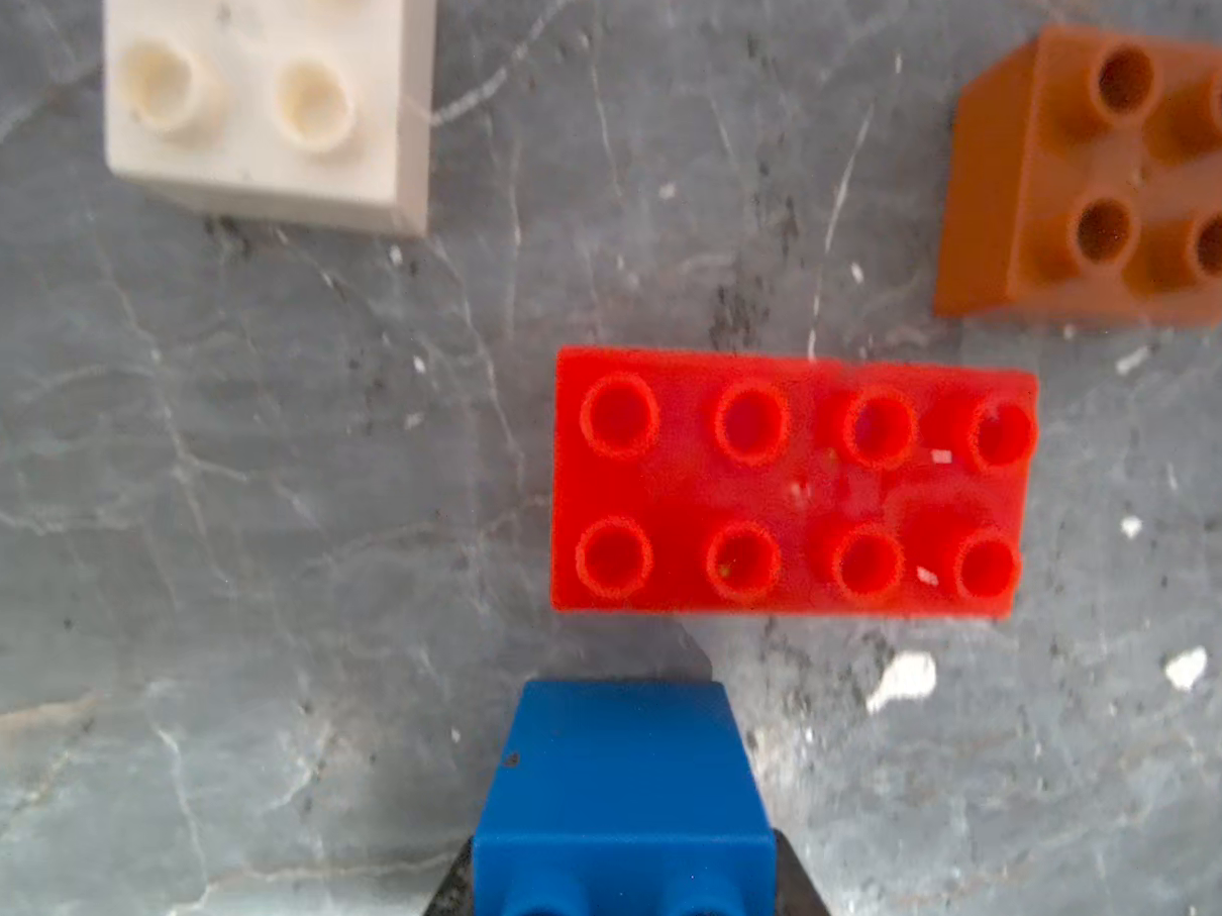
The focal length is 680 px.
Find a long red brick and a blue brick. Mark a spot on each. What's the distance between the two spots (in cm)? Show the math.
Long red brick: pixel (786, 491), depth ≈ 8.7 cm
Blue brick: pixel (620, 792), depth ≈ 7.9 cm
Difference in the image plane ≈ 3.9 cm
Depth difference = 8.7 - 7.9 = 0.8 cm
Straight-line distance = √(difference in the image plane² + depth difference²) = √(3.9² + 0.8²) = 4.0 cm
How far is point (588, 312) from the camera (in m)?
0.101
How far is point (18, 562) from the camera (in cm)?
9.8
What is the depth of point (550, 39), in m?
0.095
